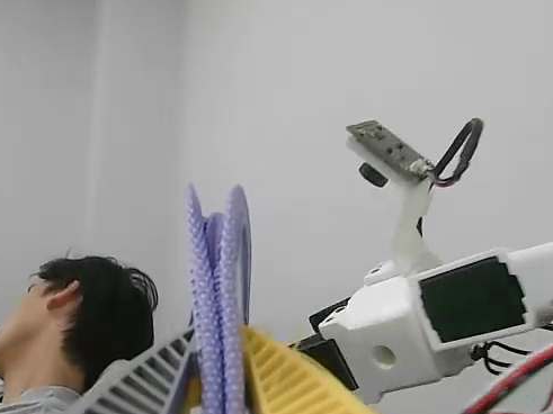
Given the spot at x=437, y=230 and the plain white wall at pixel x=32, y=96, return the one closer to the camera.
spot at x=437, y=230
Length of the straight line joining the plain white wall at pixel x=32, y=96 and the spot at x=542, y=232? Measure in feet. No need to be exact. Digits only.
5
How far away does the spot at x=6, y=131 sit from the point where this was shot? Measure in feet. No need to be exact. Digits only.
6
